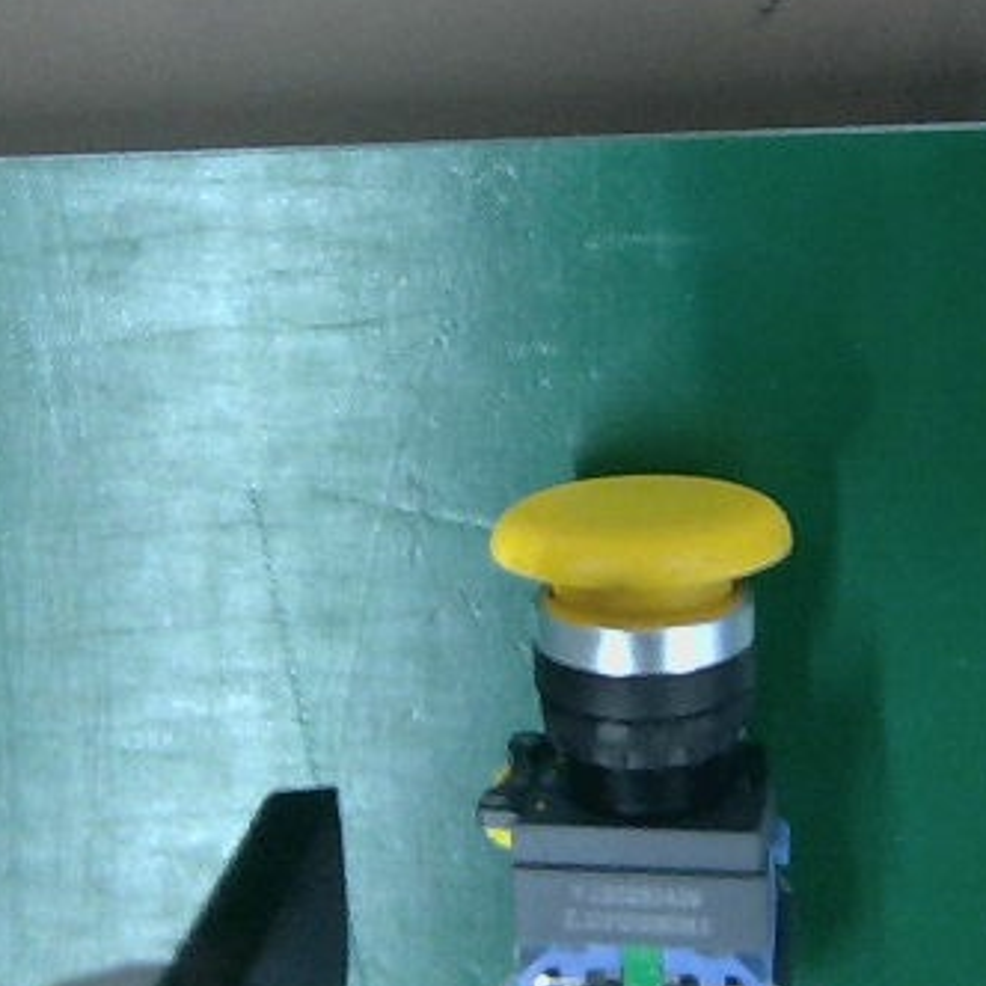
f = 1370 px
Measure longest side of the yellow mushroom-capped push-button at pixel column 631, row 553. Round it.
about 4 centimetres

